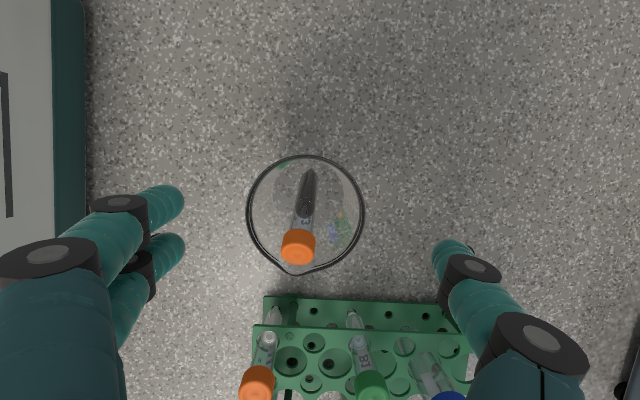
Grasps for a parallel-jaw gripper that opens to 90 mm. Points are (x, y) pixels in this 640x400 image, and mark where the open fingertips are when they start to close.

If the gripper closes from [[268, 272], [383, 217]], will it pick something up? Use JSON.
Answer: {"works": true}

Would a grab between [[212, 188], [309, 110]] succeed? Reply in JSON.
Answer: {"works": false, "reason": "slips"}

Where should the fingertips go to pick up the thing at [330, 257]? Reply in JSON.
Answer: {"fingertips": [[241, 200], [372, 214]]}

